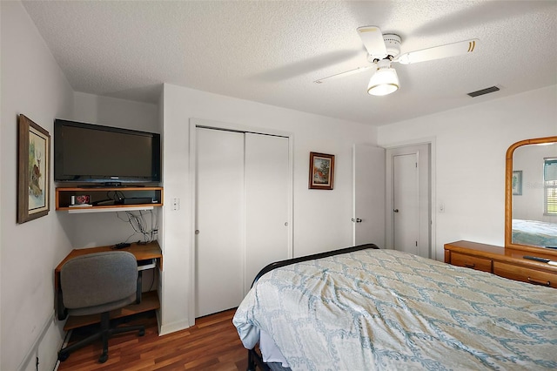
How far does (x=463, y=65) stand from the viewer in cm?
196

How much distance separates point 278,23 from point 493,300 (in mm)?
2065

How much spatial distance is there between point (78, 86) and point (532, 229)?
4.78 m

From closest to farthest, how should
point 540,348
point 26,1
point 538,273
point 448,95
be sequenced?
point 540,348
point 26,1
point 538,273
point 448,95

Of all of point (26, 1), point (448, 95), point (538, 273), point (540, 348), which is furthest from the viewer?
point (448, 95)

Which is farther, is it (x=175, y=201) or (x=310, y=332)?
(x=175, y=201)

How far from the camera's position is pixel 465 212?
3002 millimetres

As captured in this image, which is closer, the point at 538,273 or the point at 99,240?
the point at 538,273

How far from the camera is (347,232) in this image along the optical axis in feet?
12.0

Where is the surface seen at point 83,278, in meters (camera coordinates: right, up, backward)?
(-1.51, -0.72, -1.90)

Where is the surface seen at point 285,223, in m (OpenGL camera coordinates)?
(0.08, -0.49, -3.14)

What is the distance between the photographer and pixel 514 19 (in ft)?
4.65

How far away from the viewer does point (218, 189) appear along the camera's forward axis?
8.95 feet

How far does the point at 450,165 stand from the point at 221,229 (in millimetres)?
2968

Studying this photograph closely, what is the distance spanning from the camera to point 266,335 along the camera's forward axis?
1600mm

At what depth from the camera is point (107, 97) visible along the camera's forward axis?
8.98 feet

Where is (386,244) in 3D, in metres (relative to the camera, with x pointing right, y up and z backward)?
(1.73, -0.94, -3.90)

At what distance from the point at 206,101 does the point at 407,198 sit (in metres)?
3.15

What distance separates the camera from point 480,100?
2.78 meters

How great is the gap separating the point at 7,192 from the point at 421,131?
161 inches

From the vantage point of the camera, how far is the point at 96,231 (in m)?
2.67

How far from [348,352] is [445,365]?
0.35 m
